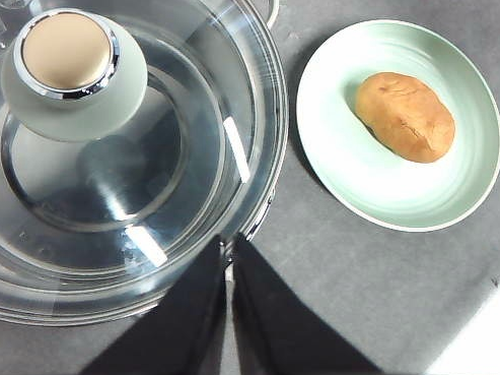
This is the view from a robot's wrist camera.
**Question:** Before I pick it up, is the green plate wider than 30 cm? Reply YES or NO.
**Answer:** NO

